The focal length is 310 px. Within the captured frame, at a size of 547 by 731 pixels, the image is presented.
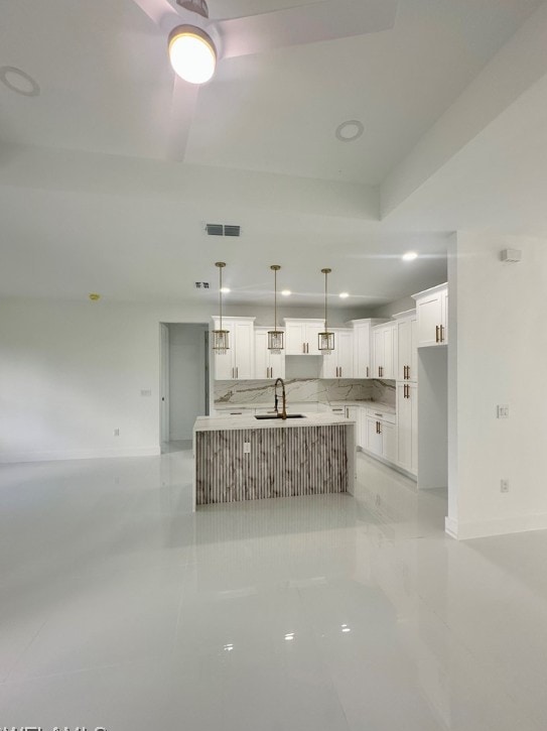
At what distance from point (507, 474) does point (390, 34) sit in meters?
3.47

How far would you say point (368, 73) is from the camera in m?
1.58

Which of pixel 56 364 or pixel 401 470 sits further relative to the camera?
pixel 56 364

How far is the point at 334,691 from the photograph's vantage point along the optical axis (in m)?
1.47

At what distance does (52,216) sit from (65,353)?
389 centimetres

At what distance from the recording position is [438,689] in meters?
1.48

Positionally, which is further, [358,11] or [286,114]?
[286,114]

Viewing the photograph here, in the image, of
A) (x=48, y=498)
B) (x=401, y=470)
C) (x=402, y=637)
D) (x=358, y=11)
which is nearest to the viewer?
(x=358, y=11)

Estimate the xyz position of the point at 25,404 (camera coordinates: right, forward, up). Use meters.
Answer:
(-4.45, 5.57, -0.71)

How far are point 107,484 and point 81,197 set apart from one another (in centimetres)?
367

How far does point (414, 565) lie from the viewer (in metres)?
2.46

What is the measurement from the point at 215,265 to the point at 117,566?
10.5ft

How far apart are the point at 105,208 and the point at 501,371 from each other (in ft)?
12.3

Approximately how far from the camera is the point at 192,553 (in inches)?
104

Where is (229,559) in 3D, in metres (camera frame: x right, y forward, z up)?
(-0.37, 2.56, -1.62)

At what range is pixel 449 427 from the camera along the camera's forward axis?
3.03 metres

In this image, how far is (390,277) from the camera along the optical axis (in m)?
4.40

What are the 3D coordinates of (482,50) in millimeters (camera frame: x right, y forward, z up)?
(978, 1476, 1471)

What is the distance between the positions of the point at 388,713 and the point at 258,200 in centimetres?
304

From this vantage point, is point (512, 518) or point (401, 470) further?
point (401, 470)

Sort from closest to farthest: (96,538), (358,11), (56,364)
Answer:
(358,11) → (96,538) → (56,364)

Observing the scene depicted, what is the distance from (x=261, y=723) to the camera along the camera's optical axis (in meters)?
1.34

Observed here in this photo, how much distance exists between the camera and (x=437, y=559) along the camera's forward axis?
2547mm
